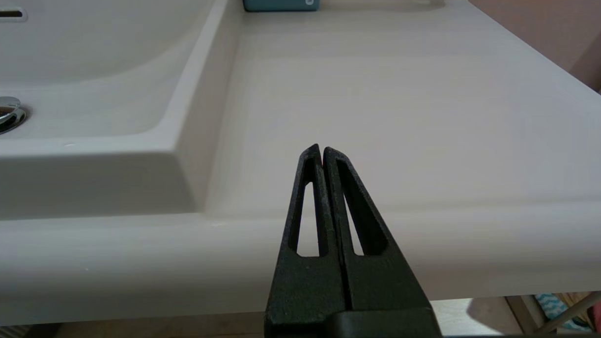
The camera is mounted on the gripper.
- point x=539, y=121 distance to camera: 0.284 m.
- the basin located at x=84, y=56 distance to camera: 0.428 m.
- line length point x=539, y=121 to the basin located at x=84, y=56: 0.542 m.
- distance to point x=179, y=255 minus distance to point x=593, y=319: -0.673 m.
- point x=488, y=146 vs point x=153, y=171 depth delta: 0.076 m.
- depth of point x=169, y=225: 0.197 m.
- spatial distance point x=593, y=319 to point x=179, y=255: 1.164 m.
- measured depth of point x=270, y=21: 0.451 m.
